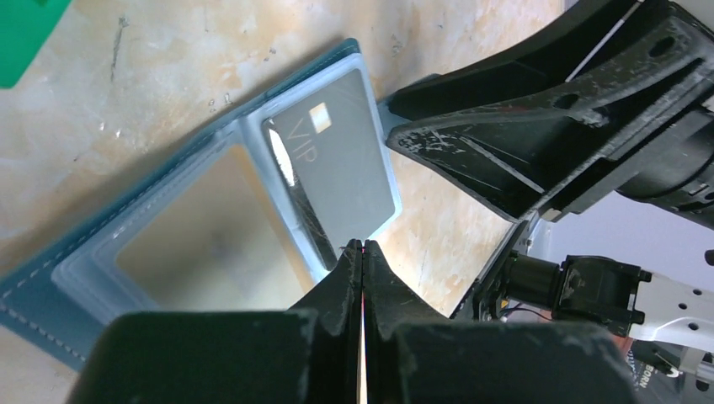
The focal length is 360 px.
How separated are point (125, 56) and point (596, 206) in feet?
2.579

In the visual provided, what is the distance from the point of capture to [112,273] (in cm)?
10.8

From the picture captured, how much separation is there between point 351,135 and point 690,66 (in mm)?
128

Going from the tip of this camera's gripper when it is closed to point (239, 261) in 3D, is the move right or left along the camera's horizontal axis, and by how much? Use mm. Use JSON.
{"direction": "left", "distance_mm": 49}

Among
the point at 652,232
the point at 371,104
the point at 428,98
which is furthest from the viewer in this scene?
the point at 652,232

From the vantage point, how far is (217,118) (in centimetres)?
13.0

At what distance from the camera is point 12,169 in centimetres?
8.9

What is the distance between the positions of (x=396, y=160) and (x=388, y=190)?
3.7 cm

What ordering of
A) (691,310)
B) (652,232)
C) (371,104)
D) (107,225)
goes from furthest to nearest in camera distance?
(652,232)
(691,310)
(371,104)
(107,225)

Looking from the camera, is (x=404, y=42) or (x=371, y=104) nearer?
(x=371, y=104)

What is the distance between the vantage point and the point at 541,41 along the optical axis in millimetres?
178

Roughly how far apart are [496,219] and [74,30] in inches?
16.79

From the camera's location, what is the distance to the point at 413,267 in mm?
283

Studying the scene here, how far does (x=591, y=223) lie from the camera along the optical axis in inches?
28.05

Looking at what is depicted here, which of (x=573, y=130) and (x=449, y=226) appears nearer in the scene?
(x=573, y=130)

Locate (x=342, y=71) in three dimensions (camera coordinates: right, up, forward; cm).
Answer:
(-0.9, 5.7, 15.8)

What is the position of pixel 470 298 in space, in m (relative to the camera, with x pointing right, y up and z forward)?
(0.122, -0.110, 0.413)

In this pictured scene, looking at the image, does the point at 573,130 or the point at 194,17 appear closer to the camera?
the point at 194,17

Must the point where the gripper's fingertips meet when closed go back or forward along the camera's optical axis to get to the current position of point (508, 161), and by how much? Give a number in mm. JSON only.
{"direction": "forward", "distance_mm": 25}

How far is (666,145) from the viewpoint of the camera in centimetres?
14.8

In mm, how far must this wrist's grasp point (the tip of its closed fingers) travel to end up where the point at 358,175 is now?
46

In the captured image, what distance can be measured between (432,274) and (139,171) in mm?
251

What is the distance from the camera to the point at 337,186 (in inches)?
6.81

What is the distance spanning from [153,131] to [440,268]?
0.268 meters

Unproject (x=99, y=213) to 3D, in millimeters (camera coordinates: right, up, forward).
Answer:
(-78, -3, 106)

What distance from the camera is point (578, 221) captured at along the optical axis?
2.385 feet

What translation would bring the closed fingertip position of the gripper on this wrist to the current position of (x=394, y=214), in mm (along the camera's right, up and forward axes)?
(18, 12, 65)
